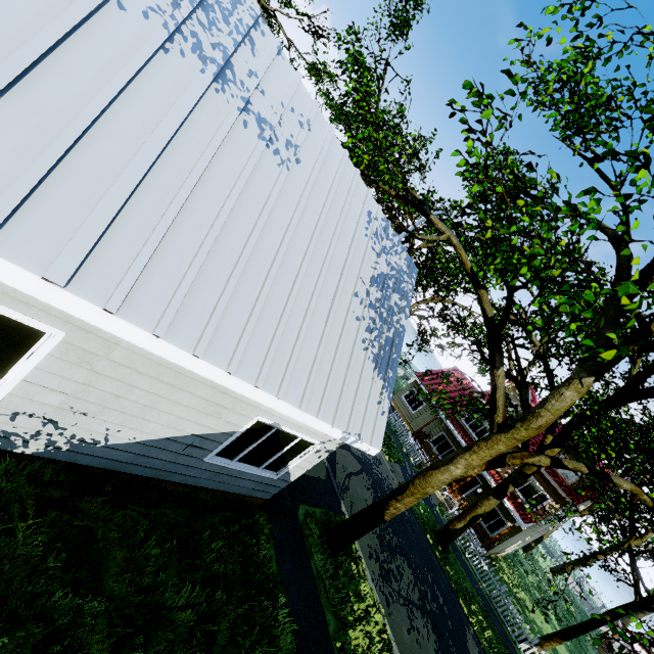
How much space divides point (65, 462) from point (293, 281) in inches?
169

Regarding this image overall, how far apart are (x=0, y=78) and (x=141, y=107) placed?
3.65ft

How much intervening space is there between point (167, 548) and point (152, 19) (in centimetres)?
717

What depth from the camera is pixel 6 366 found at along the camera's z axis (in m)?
3.65

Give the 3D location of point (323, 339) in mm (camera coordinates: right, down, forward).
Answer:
(-61, 217, 5547)

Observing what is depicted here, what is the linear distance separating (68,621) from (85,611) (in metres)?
0.16

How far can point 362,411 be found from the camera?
651 centimetres

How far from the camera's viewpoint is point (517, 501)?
2030 centimetres

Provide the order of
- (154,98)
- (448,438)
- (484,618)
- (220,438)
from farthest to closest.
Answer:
(448,438) → (484,618) → (220,438) → (154,98)

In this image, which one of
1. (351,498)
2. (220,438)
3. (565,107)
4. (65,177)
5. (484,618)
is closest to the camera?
(65,177)

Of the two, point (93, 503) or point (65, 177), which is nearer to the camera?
point (65, 177)

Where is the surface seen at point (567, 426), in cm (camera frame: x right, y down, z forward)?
(1148, 475, 1559)

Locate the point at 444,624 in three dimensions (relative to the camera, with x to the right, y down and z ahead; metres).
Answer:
(4.09, 10.42, 11.44)

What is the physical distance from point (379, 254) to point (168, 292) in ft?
15.7

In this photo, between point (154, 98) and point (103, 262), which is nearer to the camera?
point (103, 262)

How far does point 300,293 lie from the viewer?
522 centimetres

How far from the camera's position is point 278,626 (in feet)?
20.2

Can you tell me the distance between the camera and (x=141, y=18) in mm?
3439

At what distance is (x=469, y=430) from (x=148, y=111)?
2619 cm

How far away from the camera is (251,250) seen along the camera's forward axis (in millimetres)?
4477

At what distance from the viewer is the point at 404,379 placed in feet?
167

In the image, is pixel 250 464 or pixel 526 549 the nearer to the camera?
pixel 250 464

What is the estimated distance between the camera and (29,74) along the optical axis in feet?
8.91
